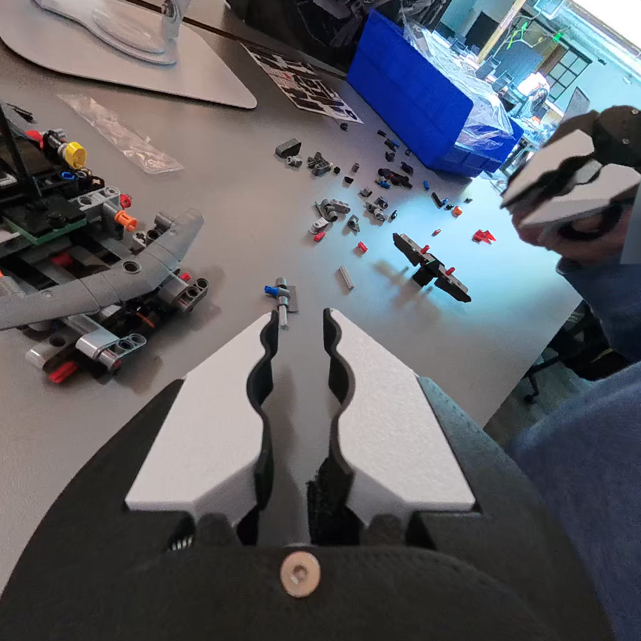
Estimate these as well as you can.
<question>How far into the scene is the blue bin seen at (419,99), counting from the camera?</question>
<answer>Its depth is about 0.58 meters.</answer>
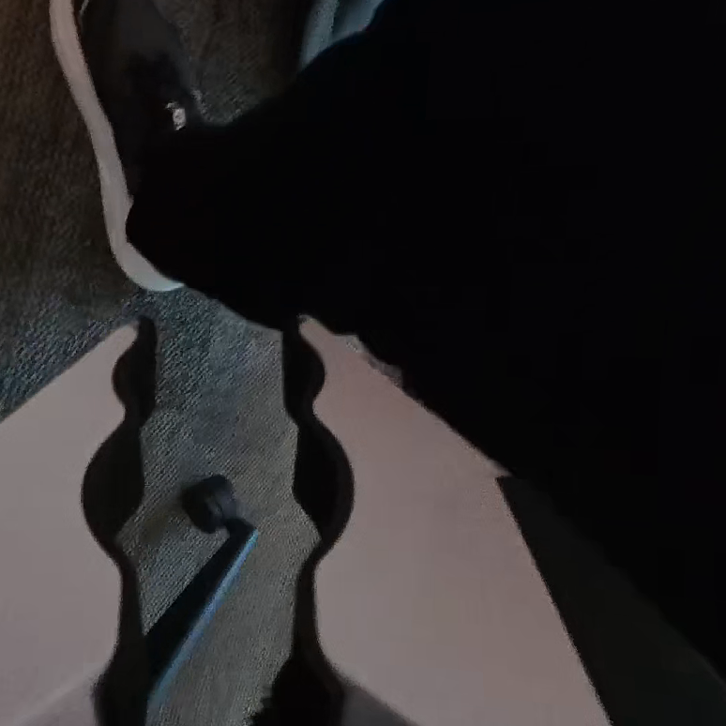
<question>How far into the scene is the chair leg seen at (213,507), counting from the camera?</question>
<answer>Its depth is about 0.87 meters.</answer>
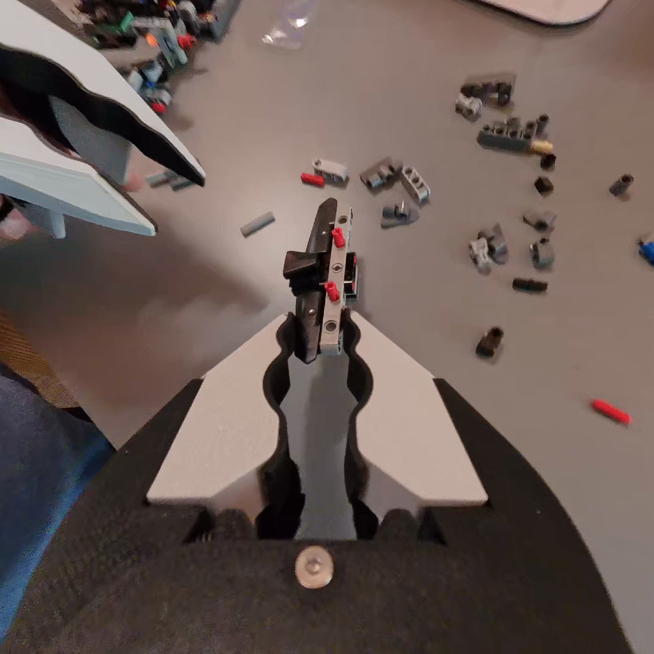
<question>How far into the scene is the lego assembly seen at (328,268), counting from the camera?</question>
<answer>Its depth is about 0.16 meters.</answer>
